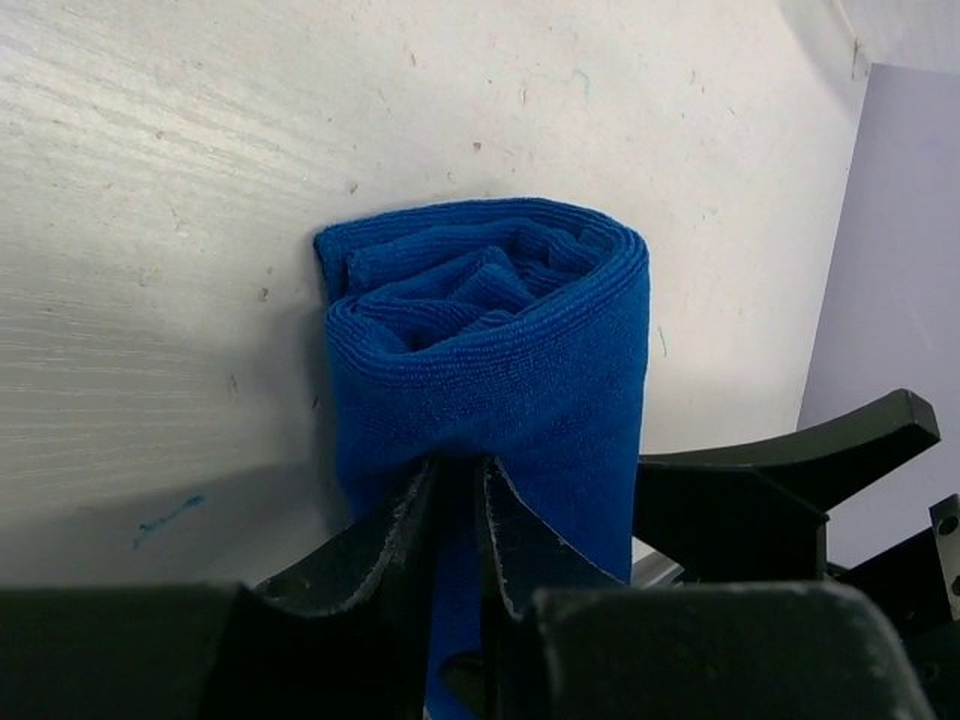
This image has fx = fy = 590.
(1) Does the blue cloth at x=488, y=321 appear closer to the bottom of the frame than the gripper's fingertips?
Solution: No.
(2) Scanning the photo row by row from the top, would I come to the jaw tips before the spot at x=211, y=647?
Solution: Yes.
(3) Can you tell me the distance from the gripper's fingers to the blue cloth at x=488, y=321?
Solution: 3.7 cm.
